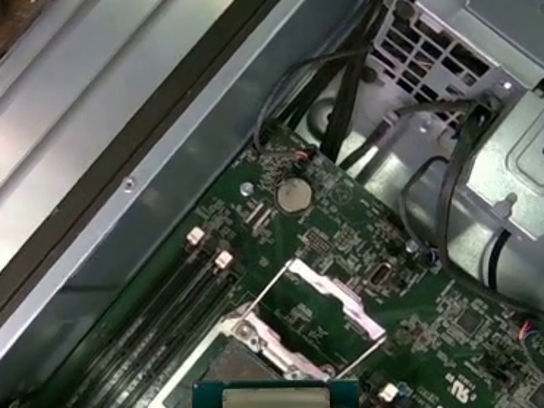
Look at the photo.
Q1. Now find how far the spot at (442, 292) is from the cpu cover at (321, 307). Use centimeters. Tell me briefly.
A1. The distance from the cpu cover at (321, 307) to the spot at (442, 292) is 6.9 cm.

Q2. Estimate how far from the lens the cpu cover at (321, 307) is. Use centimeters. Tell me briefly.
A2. The camera is separated from the cpu cover at (321, 307) by 33.1 cm.

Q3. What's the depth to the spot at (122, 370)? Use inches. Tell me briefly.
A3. The spot at (122, 370) appears at a camera distance of 12.7 in.

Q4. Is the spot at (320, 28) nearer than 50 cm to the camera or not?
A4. Yes.

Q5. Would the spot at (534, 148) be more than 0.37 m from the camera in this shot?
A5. No.

